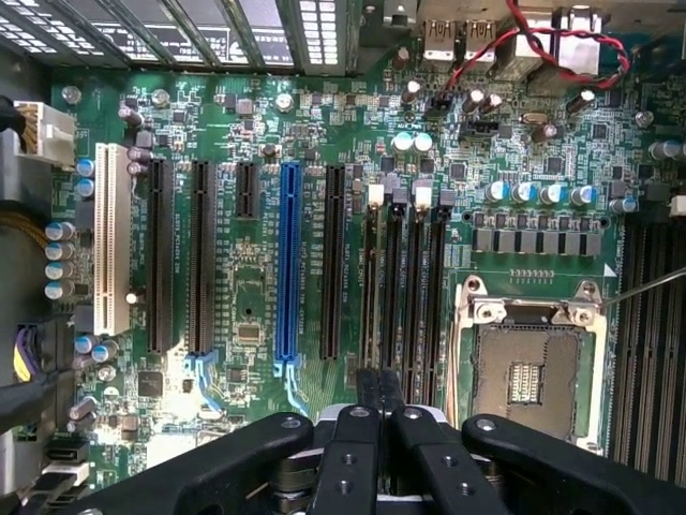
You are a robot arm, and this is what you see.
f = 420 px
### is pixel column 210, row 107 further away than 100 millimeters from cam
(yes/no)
Yes.

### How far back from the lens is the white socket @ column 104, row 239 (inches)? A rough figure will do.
The camera is 7 inches from the white socket @ column 104, row 239.

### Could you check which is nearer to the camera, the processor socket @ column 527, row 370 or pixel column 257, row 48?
Going with pixel column 257, row 48.

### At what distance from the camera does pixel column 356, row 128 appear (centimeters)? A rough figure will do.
That's 20 centimeters.

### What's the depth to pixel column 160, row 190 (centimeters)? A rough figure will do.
The camera is 19 centimeters from pixel column 160, row 190.

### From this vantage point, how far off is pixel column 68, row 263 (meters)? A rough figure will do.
Pixel column 68, row 263 sits about 0.20 meters away.

